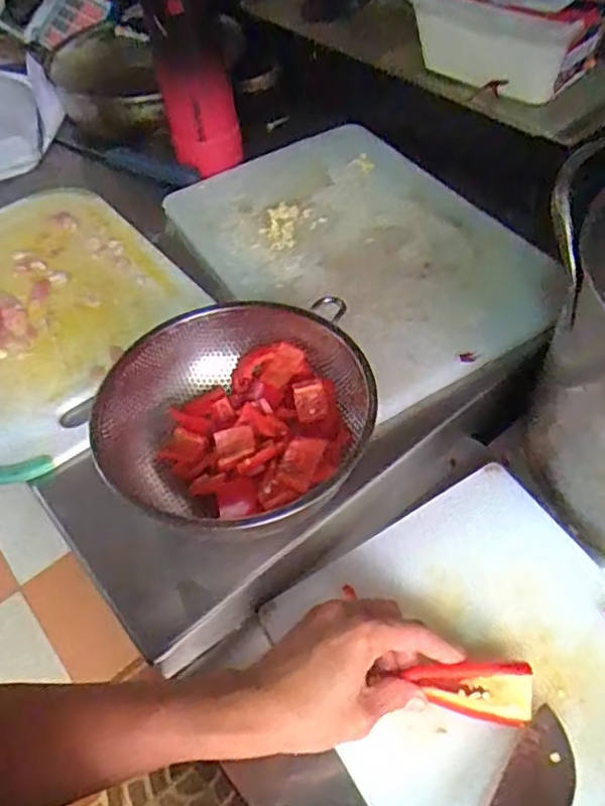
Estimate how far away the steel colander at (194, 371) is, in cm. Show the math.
Edge pixels: (90, 418), (377, 418)
Actual size ~ 20.8 cm
Apparent size = 377 - 90 = 287 px
Focal length ~ 630 px
Depth = focal length * actual size / apparent size = 630 * 20.8 / 287 = 45.7 cm
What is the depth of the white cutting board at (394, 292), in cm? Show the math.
Edge pixels: (164, 201), (561, 302)
Actual size ~ 39.1 cm
Apparent size = sqrt((561 - 164)**2 + (302 - 201)**2) = 410 px
Depth = focal length * actual size / apparent size = 630 * 39.1 / 410 = 60.1 cm
